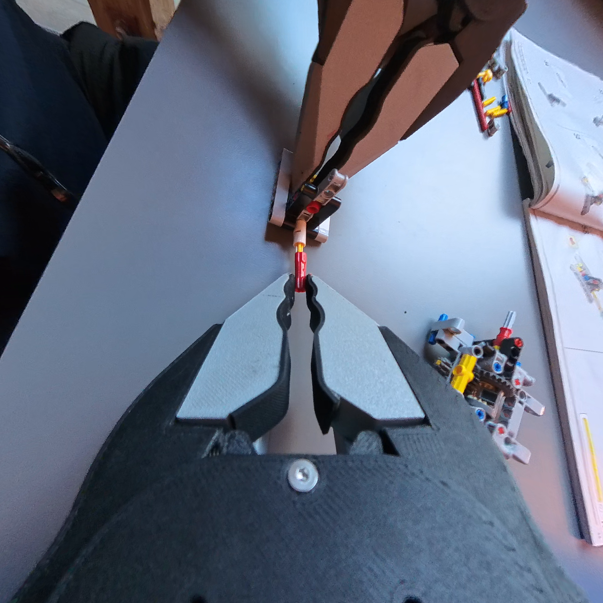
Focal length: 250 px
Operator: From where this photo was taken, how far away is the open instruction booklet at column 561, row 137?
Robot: about 256 mm
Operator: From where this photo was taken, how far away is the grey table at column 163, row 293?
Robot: about 138 mm
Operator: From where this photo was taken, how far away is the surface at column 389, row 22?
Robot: about 112 mm
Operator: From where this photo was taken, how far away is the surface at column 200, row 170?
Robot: about 162 mm
